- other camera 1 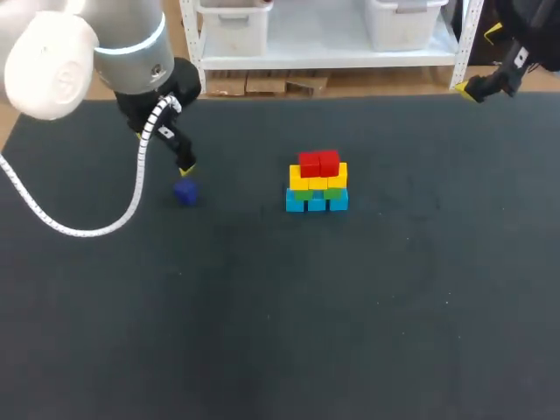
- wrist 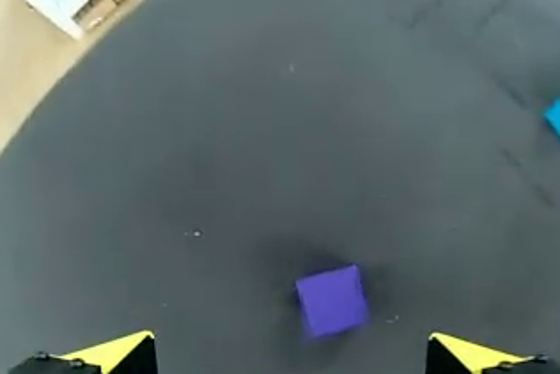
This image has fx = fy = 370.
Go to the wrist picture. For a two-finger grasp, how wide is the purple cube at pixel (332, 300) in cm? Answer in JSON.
{"estimate_cm": 3.2}
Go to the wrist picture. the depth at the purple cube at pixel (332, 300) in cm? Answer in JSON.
{"estimate_cm": 17.8}
